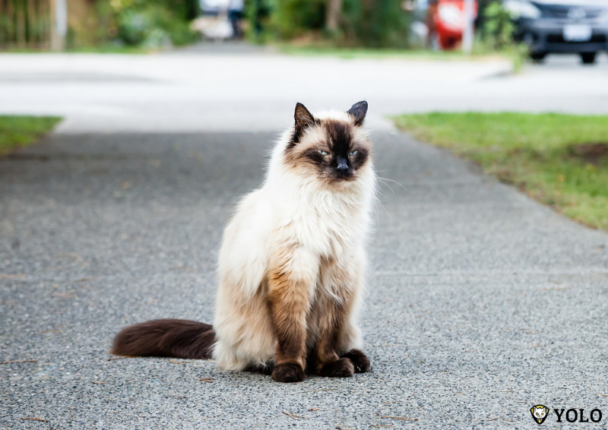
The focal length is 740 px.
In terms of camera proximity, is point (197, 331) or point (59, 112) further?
point (59, 112)

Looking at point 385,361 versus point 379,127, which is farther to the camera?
point 379,127

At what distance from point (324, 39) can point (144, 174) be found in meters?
24.0

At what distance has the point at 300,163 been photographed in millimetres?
3143

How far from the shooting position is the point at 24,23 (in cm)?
2764

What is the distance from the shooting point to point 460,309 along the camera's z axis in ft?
14.0

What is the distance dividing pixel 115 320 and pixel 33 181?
14.4ft

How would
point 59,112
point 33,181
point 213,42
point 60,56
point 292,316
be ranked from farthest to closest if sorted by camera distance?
point 213,42 → point 60,56 → point 59,112 → point 33,181 → point 292,316

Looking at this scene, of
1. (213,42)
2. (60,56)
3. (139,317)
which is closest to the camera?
(139,317)

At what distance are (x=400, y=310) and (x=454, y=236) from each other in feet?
6.00

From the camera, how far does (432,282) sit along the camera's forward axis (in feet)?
15.8

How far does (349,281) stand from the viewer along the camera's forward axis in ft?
10.7

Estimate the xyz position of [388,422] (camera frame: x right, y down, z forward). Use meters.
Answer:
(0.33, 0.80, 2.83)

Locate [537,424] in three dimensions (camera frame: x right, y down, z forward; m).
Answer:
(0.89, 0.80, 2.81)

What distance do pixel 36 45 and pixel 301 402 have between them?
2795 centimetres

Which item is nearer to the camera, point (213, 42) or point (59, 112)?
point (59, 112)

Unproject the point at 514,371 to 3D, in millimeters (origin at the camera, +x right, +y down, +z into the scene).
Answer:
(956, 710, 3352)

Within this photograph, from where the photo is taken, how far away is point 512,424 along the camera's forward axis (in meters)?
2.82

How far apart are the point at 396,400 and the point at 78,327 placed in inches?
74.5

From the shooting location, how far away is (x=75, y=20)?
29297 mm

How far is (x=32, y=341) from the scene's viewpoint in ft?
12.5

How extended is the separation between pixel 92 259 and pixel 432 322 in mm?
2631

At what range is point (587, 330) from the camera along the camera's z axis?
153 inches
